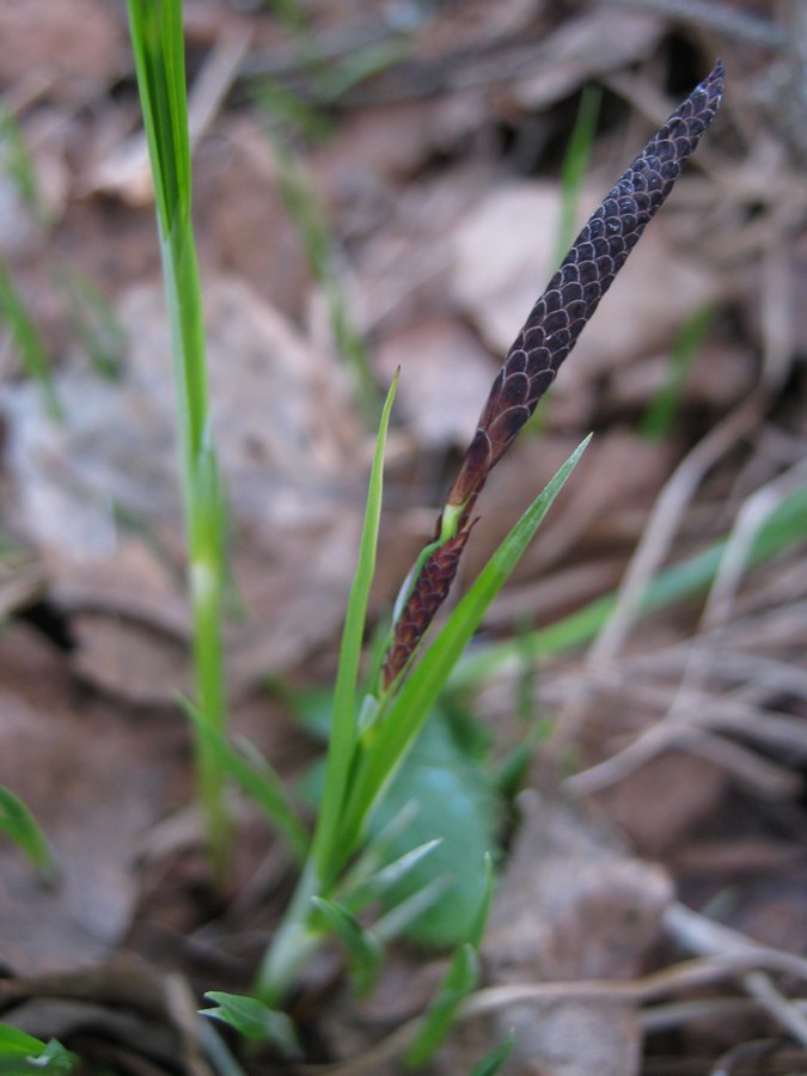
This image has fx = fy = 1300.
1. i need the depth for the narrow grass blade at (352, 672)
[centimeters] Answer in JSON.
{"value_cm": 6}
2. The spot at (485, 804) and the narrow grass blade at (352, 672): distance, in centimeters? Answer in JSON.
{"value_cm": 3}
3. I want to know how far the spot at (438, 763) is from the camera. [centimeters] Answer in JSON.
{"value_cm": 9}
4. Would you say the spot at (428, 581) sits under 10 centimetres away from the camera? Answer in JSON.
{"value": true}
5. Identify whichever of the spot at (485, 804) and the spot at (376, 771) lies farther from the camera. Answer in JSON.
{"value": "spot at (485, 804)"}
